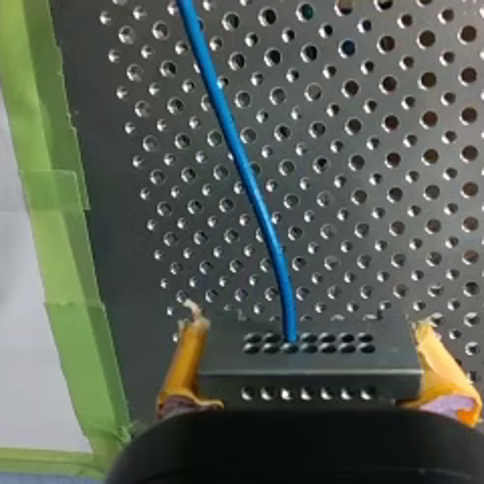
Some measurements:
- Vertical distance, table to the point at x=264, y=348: 235 mm
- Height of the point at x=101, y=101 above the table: 0 mm
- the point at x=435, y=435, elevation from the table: 266 mm
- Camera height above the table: 333 mm
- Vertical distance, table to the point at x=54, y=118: 0 mm
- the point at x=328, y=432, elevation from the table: 268 mm
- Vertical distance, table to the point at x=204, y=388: 245 mm
